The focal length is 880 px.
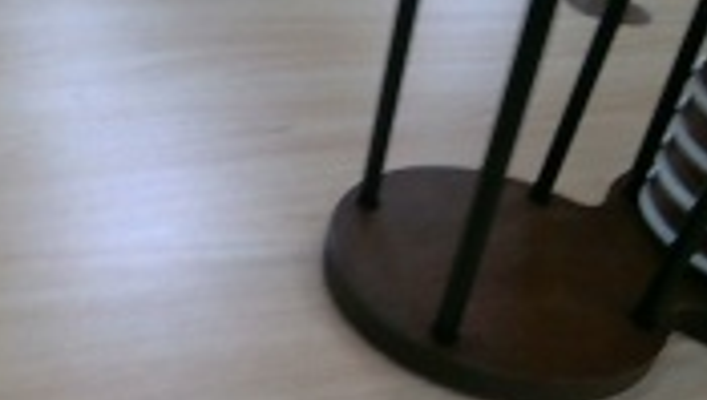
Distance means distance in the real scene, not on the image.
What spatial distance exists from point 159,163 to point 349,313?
0.333 ft

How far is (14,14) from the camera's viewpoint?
40.7 cm

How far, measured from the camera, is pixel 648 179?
32.6cm

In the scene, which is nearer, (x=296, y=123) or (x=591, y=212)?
(x=591, y=212)

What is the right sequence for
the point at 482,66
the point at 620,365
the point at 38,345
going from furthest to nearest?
1. the point at 482,66
2. the point at 620,365
3. the point at 38,345

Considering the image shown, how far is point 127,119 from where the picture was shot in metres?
0.34

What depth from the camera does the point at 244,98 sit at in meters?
0.38

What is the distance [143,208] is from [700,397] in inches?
7.16

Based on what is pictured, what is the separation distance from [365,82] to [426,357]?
0.612 ft

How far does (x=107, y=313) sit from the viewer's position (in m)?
0.25

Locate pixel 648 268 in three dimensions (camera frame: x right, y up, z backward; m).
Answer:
(0.093, -0.023, -0.299)

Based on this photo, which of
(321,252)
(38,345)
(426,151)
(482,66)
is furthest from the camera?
(482,66)

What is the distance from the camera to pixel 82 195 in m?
0.29

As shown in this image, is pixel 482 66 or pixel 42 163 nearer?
pixel 42 163

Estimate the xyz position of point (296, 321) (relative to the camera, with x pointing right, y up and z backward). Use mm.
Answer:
(-17, -36, -262)

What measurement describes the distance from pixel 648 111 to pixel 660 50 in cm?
8.3

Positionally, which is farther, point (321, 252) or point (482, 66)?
point (482, 66)

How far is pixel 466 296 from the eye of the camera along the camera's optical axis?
24.4 cm

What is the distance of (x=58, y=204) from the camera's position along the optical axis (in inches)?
11.31

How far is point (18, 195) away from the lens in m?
0.29

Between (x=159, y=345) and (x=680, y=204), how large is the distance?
17.0 cm

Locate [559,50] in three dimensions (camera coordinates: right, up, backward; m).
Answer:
(0.102, 0.074, -0.478)

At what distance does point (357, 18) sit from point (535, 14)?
27.7 centimetres
